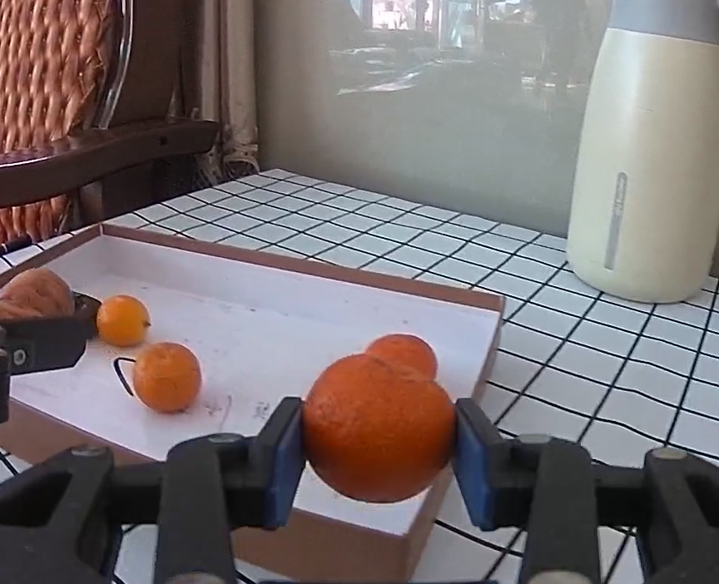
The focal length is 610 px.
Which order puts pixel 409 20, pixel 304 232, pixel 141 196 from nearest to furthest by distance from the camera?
pixel 304 232, pixel 409 20, pixel 141 196

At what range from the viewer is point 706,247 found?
1.492ft

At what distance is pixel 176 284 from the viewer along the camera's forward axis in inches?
18.63

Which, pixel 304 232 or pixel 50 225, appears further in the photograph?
pixel 50 225

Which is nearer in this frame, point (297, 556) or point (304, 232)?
point (297, 556)

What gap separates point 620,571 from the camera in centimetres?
23.3

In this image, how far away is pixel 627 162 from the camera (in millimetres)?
439

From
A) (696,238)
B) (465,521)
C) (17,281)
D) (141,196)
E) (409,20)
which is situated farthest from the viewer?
(141,196)

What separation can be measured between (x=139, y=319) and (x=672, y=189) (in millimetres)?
397

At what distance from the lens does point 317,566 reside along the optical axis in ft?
0.75

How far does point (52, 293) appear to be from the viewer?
0.687 ft

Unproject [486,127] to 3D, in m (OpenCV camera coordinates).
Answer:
(0.138, -0.179, 0.654)

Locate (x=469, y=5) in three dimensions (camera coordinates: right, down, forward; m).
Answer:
(0.118, -0.309, 0.617)

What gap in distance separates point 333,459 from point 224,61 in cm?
77.7

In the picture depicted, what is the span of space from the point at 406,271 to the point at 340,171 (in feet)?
1.02

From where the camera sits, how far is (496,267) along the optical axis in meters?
0.54

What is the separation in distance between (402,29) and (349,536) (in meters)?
0.61

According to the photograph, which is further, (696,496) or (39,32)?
(39,32)

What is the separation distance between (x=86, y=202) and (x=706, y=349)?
70.8 centimetres

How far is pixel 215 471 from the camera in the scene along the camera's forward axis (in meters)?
0.09

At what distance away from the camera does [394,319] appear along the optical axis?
412 mm

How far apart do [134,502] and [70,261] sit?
41.9 centimetres

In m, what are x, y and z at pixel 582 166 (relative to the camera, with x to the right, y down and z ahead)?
(0.184, -0.103, 0.486)
